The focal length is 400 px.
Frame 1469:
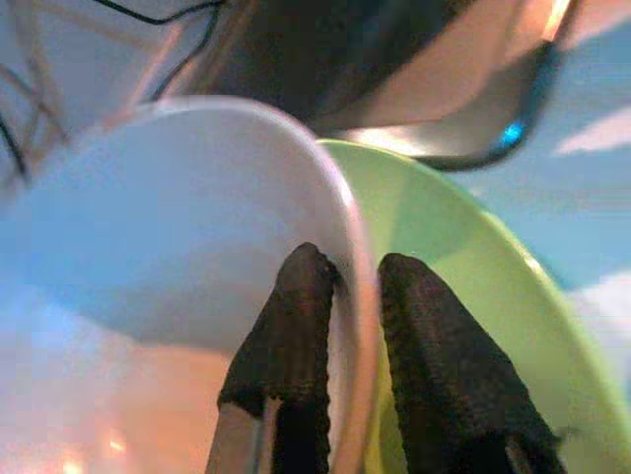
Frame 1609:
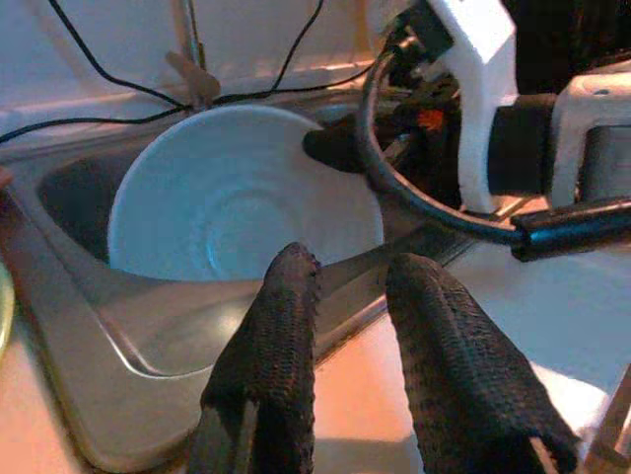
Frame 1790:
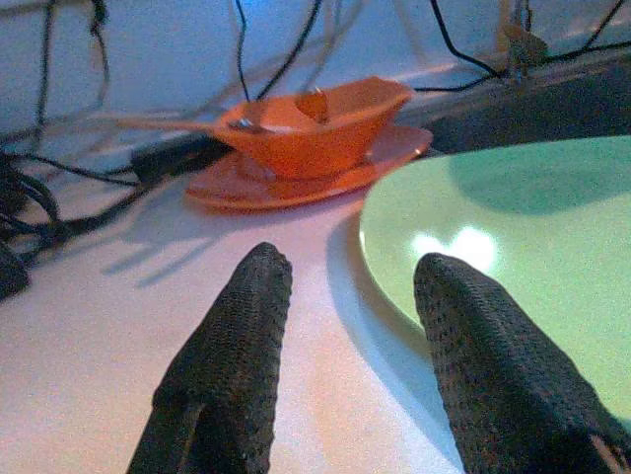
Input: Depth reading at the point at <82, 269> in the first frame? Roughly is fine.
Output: 16 cm
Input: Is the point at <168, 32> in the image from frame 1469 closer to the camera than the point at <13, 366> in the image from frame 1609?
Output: No
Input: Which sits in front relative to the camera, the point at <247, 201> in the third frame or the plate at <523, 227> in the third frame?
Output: The plate at <523, 227> in the third frame
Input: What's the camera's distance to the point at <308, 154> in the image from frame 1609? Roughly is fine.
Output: 25 cm
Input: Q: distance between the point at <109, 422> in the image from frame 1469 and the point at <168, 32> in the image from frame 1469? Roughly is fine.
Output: 48 cm
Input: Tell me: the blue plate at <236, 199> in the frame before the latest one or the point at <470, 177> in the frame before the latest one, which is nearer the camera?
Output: The point at <470, 177> in the frame before the latest one
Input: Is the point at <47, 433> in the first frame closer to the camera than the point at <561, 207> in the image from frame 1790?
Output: Yes
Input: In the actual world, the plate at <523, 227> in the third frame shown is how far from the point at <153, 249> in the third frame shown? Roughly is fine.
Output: 26 cm
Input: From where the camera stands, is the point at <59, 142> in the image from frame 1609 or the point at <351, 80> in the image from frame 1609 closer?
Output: The point at <59, 142> in the image from frame 1609
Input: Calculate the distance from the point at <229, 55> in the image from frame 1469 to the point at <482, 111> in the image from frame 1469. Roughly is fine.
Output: 39 cm
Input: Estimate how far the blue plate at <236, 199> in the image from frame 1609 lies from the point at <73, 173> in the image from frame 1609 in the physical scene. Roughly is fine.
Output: 22 cm
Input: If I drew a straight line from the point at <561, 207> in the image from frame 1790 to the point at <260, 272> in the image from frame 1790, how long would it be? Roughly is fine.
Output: 22 cm
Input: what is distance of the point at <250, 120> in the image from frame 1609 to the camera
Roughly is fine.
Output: 25 cm
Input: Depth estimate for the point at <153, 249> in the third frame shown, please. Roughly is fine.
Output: 31 cm
